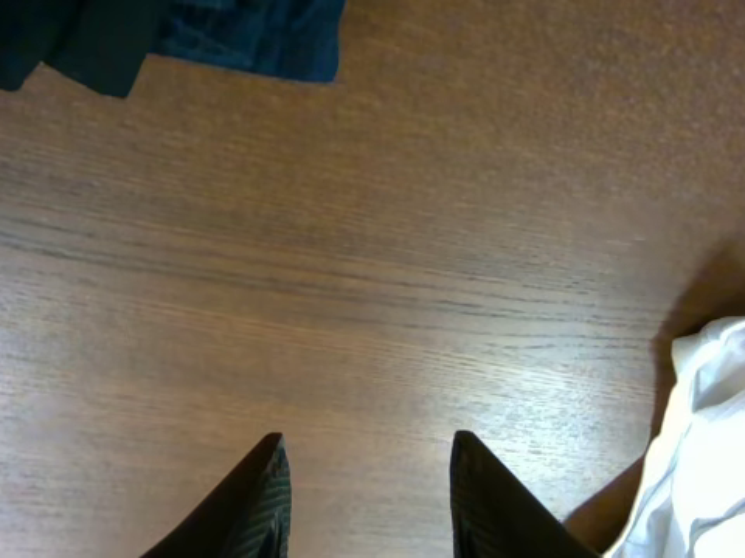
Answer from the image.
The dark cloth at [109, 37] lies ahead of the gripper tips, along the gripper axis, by 88 millimetres.
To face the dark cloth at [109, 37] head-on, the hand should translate 75 millimetres to the left and 72 millimetres up.
